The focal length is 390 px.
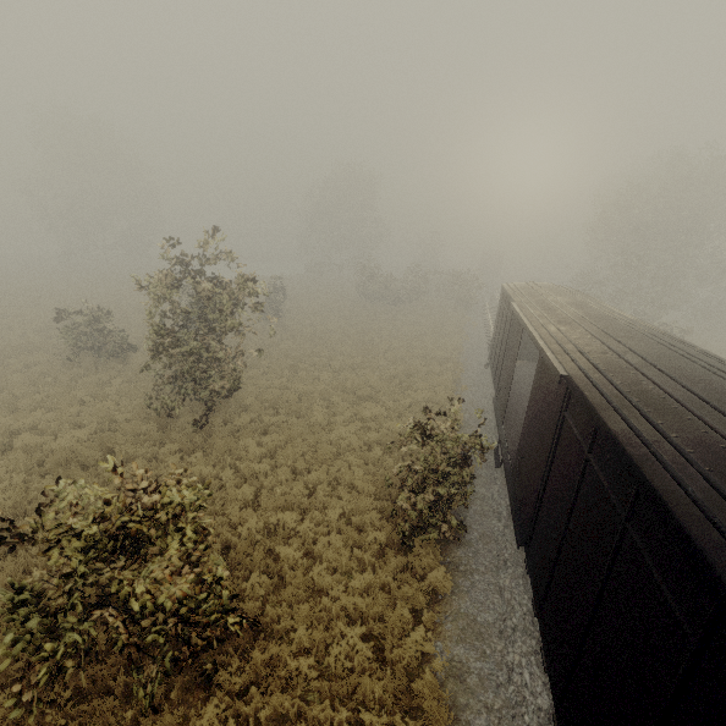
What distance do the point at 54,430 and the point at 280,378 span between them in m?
9.17

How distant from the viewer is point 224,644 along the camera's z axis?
7.12m

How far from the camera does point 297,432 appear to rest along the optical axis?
45.3 feet

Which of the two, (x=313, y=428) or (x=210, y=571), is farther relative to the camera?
(x=313, y=428)

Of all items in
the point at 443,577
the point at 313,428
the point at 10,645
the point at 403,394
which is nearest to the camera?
the point at 10,645

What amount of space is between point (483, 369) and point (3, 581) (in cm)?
2005

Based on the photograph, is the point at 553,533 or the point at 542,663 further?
the point at 542,663

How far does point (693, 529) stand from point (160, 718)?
762cm

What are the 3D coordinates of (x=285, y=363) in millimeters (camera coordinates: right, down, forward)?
(-4187, 48, 20979)

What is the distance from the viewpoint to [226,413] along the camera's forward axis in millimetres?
15607

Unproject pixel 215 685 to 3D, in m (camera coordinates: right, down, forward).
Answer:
(-2.52, 5.51, 6.58)

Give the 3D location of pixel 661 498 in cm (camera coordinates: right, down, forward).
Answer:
(257, 116, 338)

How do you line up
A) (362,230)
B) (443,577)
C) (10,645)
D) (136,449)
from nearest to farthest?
(10,645) < (443,577) < (136,449) < (362,230)

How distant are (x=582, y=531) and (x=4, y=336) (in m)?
29.6

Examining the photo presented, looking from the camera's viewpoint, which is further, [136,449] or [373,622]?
[136,449]

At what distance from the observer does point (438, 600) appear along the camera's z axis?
8.16 m

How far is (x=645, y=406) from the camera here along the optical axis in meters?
5.03

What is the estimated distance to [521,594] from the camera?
797cm

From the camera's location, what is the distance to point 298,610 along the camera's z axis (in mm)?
7619

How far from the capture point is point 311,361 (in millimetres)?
22013
